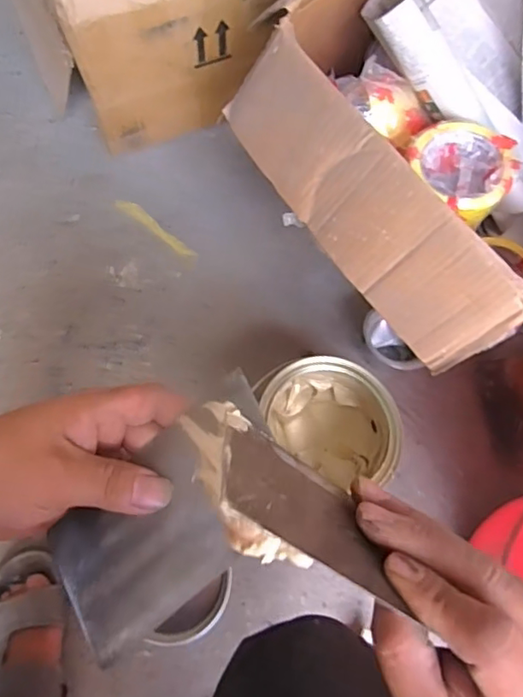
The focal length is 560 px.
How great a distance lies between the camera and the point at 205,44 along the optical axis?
2.351 ft

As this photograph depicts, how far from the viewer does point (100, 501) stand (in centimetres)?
27.6

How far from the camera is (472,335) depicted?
542mm

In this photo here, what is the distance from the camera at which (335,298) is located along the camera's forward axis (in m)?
0.86

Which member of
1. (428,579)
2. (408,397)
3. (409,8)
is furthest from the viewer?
(408,397)

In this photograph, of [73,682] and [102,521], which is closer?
[102,521]

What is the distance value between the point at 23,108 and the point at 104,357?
19.53 inches

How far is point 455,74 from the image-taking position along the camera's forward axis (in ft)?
1.88

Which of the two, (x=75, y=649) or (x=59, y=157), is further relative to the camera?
(x=59, y=157)

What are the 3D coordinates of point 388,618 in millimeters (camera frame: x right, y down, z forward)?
(51, 111, 258)

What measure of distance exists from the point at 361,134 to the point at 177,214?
411 mm

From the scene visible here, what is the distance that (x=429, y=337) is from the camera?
566 millimetres

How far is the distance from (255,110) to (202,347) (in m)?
0.36

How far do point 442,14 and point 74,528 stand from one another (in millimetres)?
704

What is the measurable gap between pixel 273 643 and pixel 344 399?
322 mm

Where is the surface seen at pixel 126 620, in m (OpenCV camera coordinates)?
(-0.066, 0.129, 0.282)

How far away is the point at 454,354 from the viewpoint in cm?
56.2

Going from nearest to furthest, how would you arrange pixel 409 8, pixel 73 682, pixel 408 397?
pixel 409 8 < pixel 73 682 < pixel 408 397

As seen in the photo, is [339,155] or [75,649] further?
[75,649]

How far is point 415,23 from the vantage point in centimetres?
53.9

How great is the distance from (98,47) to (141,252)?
30.7cm

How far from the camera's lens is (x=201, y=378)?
822mm

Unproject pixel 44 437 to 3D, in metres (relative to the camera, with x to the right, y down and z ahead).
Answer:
(-0.108, 0.043, 0.271)
